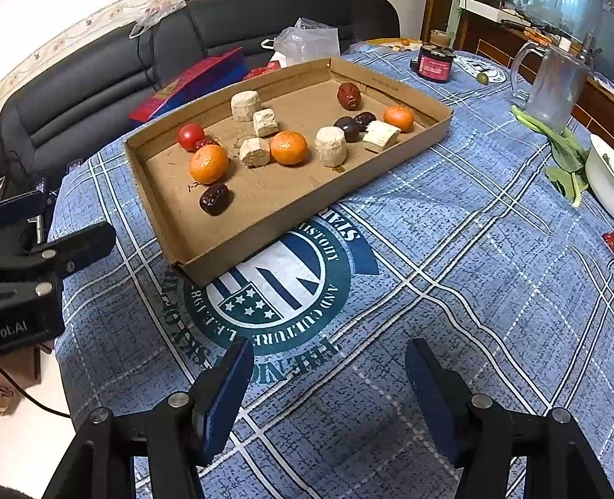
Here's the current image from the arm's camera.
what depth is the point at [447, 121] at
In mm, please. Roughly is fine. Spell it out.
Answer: Two hundred fifty-seven millimetres
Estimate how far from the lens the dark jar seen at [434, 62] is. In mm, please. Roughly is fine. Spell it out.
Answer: Three hundred sixty-three millimetres
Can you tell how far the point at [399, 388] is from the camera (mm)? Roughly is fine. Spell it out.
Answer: One hundred fifty-three millimetres
